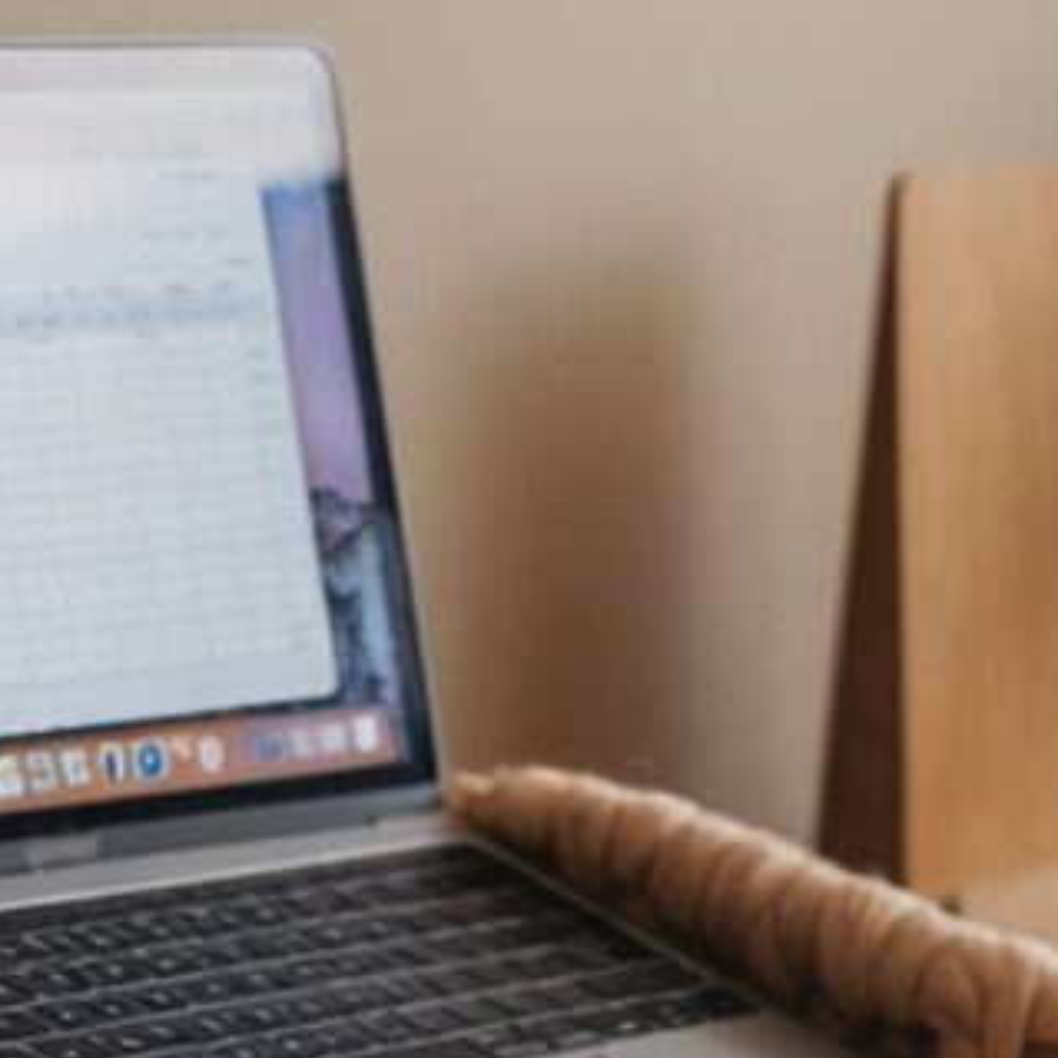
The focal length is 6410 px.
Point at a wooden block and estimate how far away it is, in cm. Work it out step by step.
Position in the image: (976, 555)
Endpoints: (963, 910), (990, 167)
Apparent size = √((990 − 963)² + (910 − 167)²) = 743 px
Actual size ≈ 20.9 cm
Depth = focal length × actual size / apparent size = 6410 × 20.9 / 743 = 180.3 cm
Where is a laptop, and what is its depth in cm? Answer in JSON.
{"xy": [114, 684], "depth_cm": 147.3}
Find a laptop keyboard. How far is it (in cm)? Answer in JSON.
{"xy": [237, 990], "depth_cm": 141.4}
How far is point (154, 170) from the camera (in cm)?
150.3
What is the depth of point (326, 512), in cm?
152.6
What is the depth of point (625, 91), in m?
1.80
